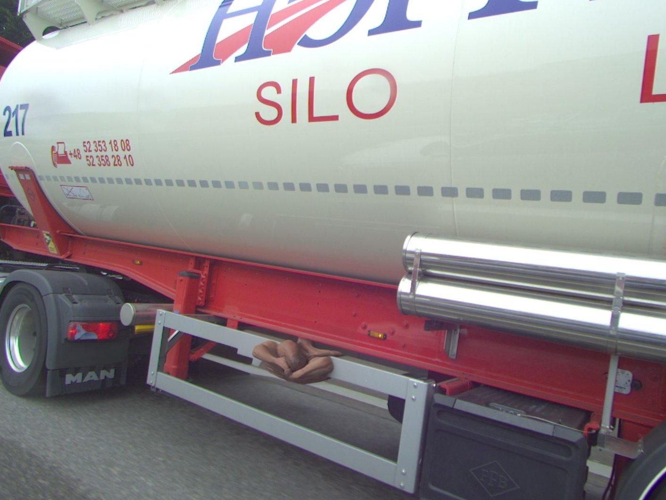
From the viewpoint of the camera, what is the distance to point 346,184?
8.36 feet

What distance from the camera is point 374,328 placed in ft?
9.41

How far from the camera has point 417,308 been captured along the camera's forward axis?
2717 mm

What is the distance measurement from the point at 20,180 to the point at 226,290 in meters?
4.26

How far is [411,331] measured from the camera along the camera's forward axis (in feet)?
8.89

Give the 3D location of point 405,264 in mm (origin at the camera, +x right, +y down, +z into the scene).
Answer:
(430, 83, 2701)

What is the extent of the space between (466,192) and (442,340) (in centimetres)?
88

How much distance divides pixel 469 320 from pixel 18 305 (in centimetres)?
408

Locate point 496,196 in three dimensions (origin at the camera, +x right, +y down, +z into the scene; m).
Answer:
(0.75, -0.24, 2.09)

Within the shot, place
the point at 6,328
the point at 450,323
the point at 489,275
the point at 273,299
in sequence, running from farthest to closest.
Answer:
the point at 6,328, the point at 273,299, the point at 450,323, the point at 489,275

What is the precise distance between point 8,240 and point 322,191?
5176mm

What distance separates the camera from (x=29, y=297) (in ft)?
14.6

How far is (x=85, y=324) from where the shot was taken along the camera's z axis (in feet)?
12.2

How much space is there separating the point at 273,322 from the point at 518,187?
1.90 m

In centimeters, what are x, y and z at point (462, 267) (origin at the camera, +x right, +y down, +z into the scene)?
(70, 9, 247)

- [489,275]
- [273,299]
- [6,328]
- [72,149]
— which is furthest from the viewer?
[6,328]

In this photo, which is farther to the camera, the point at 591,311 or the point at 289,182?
the point at 591,311

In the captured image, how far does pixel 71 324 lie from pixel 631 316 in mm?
4332

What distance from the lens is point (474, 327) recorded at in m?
2.48

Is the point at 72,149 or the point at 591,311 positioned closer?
the point at 591,311

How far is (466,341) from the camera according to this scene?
8.21 feet

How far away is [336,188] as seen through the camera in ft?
8.73

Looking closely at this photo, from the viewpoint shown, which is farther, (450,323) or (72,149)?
(72,149)
